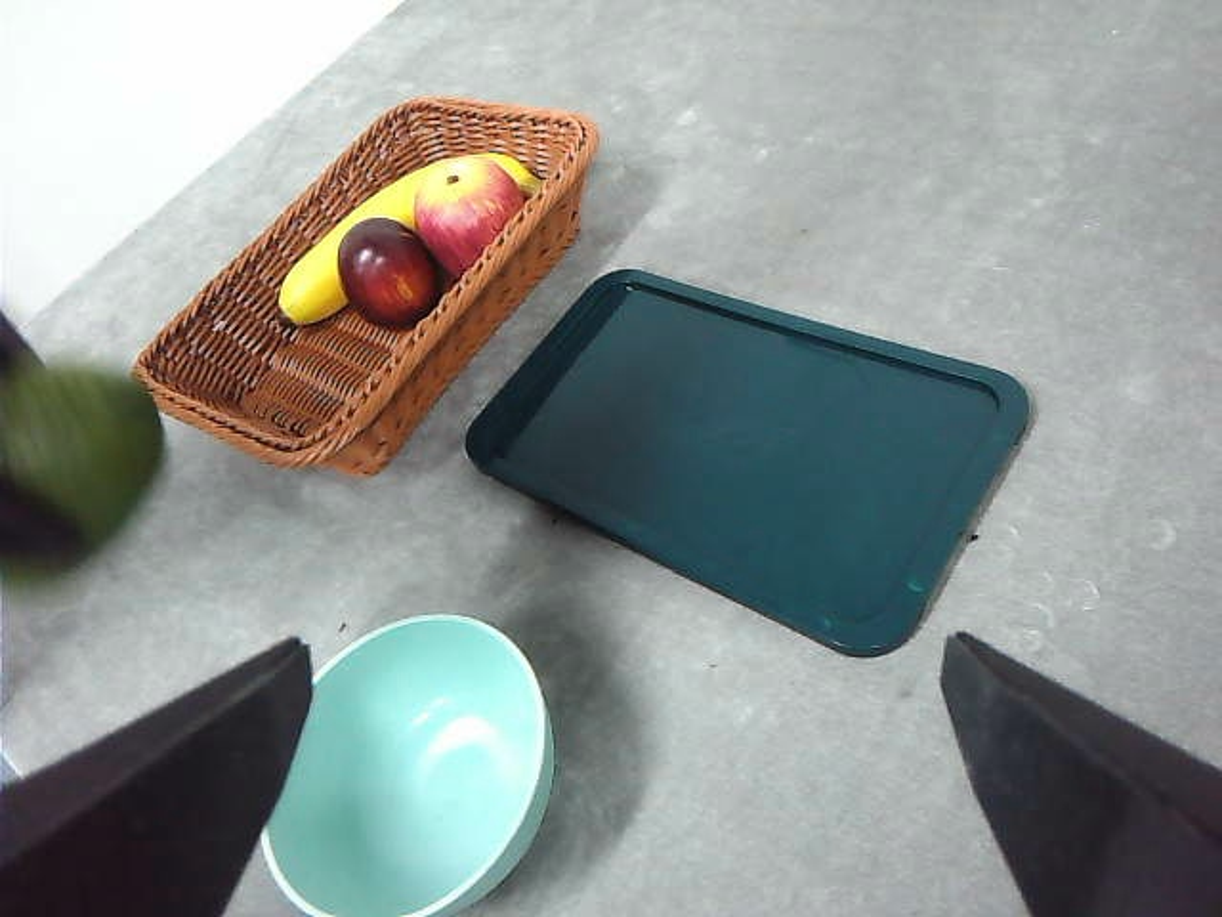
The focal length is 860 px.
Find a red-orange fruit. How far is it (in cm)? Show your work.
Pixel: (466, 209)
Edges: (426, 245), (503, 168)
Span in pixels = sqrt((503 - 426)^2 + (245 - 168)^2) = 109 px
Physical span ≈ 6.7 cm
Depth = focal length * physical span / span in pixels = 860 * 6.7 / 109 = 52.9 cm
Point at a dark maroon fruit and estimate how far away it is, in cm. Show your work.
Pixel: (388, 272)
Edges: (347, 298), (424, 251)
Span in pixels = sqrt((424 - 347)^2 + (298 - 251)^2) = 90 px
Physical span ≈ 5.5 cm
Depth = focal length * physical span / span in pixels = 860 * 5.5 / 90 = 52.6 cm
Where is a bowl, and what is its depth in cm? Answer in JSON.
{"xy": [411, 763], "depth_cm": 38.5}
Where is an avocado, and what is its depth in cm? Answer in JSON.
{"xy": [77, 447], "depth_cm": 21.2}
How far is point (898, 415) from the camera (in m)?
0.43
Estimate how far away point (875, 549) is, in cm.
38.8
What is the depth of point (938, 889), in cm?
30.9
